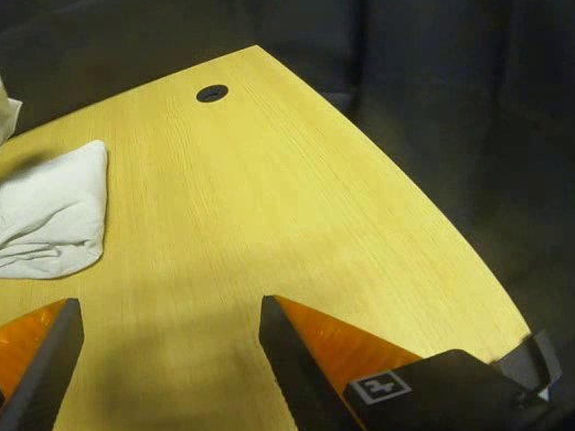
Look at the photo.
[INFO] camera range to the counter at pixel (289, 211): 37.4 cm
[INFO] camera range to pixel (77, 201): 38.8 cm
[INFO] camera range to pixel (96, 282): 33.5 cm
[INFO] camera range to pixel (76, 139): 52.2 cm
[INFO] camera range to pixel (341, 213): 36.4 cm
[INFO] camera range to pixel (430, 323): 27.6 cm
